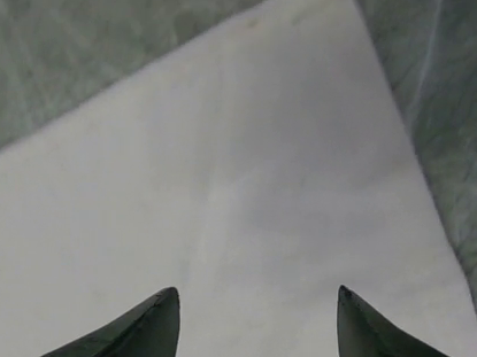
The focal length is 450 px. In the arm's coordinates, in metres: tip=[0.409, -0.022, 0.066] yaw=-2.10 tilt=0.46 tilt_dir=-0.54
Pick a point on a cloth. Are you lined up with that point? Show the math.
Cloth: pixel (241, 201)
Where the gripper would land: (261, 237)
Gap right in the picture ≈ -0.007 m
Gap up in the picture ≈ 0.017 m
Picture right, in the arm's axes = (cos(yaw), sin(yaw)) = (cos(-2.10), sin(-2.10)) = (-0.505, -0.863)
Picture up, in the arm's axes = (-sin(yaw), cos(yaw)) = (0.863, -0.505)
Move = gap right × picture right + gap up × picture up = -0.007 × (-0.505, -0.863) + 0.017 × (0.863, -0.505) = (0.018, -0.003) m
Target = tip + move = (0.409, -0.022) + (0.018, -0.003) = (0.427, -0.025) m
Distance to move = √(0.018² + (-0.003)²) = 0.018 m
Lined up (within 0.02 m)? 0.018 < 0.02, so yes
